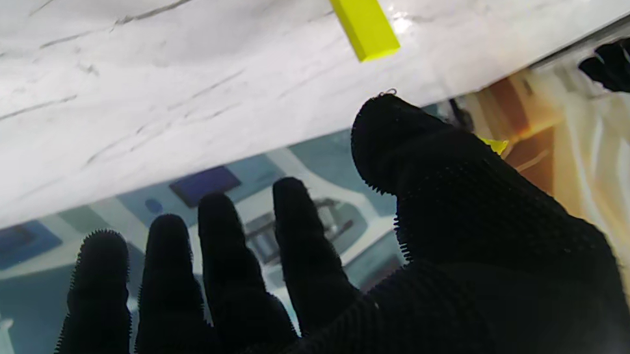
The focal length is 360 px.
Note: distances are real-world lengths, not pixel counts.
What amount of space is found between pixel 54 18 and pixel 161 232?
84 millimetres

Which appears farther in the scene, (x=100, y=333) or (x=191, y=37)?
(x=191, y=37)

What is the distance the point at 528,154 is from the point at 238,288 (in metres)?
1.48

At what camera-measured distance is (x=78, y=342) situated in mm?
110

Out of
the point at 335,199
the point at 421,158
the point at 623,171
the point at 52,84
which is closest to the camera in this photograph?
the point at 421,158

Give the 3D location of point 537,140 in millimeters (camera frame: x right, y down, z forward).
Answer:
(842, -142, 1448)

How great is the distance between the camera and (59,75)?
13.7 centimetres

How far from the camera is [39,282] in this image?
0.45 meters

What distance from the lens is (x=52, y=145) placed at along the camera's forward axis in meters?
0.20

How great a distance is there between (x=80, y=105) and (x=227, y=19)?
8.8 centimetres

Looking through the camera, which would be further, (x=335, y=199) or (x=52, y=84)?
(x=335, y=199)

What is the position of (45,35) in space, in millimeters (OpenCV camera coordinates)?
(-96, -50, 114)

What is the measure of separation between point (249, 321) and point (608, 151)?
2.34 meters

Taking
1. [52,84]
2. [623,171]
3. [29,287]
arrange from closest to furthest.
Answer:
1. [52,84]
2. [29,287]
3. [623,171]

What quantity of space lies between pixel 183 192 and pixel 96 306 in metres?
0.52

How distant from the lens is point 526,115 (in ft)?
4.83

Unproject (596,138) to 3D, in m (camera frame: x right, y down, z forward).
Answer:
(1.371, -0.196, 1.882)

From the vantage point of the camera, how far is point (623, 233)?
5.384 ft

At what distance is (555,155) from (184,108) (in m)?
1.64

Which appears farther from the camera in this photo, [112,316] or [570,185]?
[570,185]

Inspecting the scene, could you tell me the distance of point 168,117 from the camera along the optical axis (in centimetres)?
23.0

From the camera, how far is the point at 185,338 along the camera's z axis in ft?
0.35

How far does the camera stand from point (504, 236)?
6.1cm
